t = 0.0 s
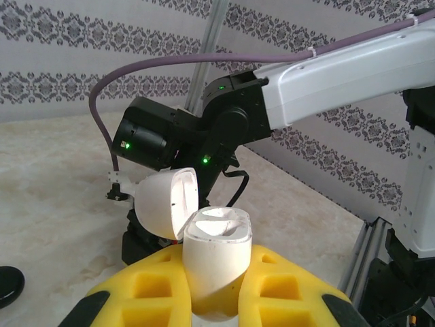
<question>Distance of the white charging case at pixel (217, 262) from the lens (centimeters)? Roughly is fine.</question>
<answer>7</answer>
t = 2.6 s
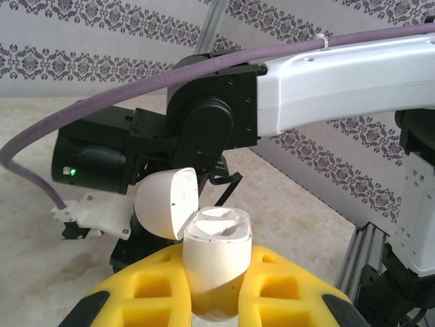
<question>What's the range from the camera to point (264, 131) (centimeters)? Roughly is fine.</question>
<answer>20</answer>
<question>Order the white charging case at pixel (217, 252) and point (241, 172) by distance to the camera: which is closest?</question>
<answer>white charging case at pixel (217, 252)</answer>
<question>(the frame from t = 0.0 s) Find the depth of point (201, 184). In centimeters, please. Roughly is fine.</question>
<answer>31</answer>
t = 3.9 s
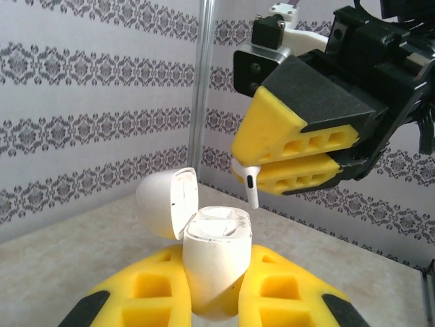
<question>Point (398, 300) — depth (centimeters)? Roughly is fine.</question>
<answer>50</answer>
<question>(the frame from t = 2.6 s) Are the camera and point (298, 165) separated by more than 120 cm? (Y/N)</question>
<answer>N</answer>
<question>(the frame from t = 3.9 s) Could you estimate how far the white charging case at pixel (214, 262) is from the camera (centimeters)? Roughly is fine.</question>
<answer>7</answer>
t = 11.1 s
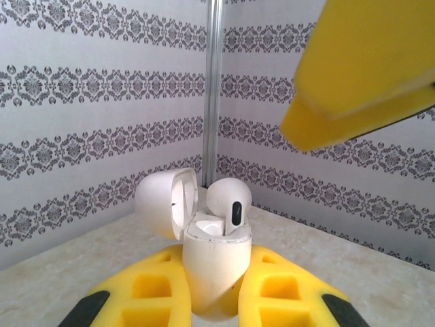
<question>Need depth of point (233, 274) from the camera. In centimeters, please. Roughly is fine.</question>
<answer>7</answer>
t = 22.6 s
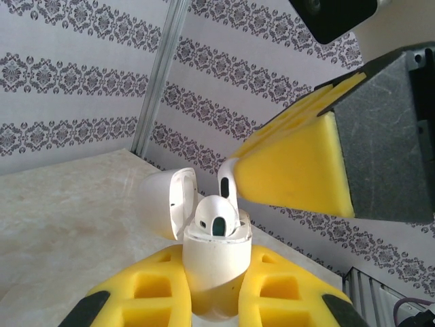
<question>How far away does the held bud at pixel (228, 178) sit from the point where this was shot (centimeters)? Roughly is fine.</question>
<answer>10</answer>
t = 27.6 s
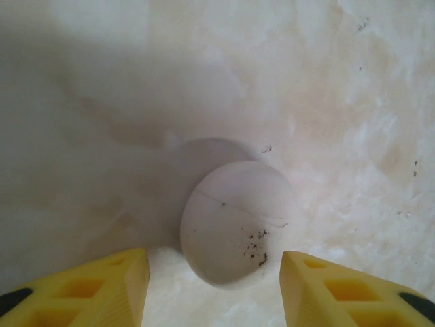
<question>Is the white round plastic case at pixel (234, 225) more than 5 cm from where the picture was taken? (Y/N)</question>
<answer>Y</answer>
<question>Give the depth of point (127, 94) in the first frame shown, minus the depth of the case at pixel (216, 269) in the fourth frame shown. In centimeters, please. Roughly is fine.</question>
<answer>73</answer>
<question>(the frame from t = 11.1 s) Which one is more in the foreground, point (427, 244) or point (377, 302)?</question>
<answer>point (377, 302)</answer>
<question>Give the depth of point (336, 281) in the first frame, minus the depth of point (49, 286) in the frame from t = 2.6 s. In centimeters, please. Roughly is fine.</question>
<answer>19</answer>
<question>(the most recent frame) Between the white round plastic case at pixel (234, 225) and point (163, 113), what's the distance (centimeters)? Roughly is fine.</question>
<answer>4</answer>
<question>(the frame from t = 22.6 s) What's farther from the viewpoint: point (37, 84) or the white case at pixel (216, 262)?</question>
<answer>point (37, 84)</answer>
